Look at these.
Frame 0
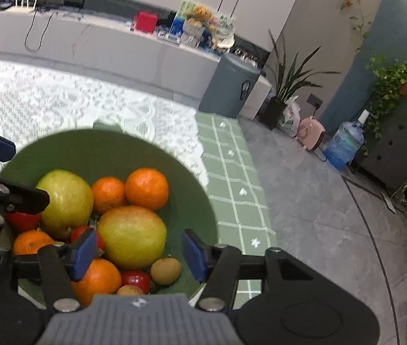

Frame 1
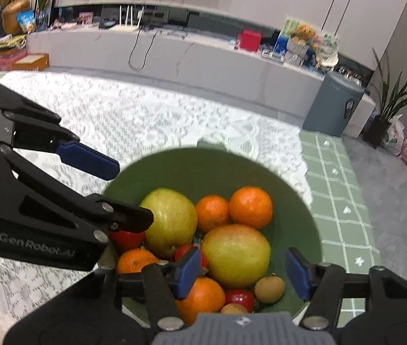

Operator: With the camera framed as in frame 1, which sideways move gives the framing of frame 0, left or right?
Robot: right
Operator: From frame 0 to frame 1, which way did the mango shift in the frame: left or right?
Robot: right
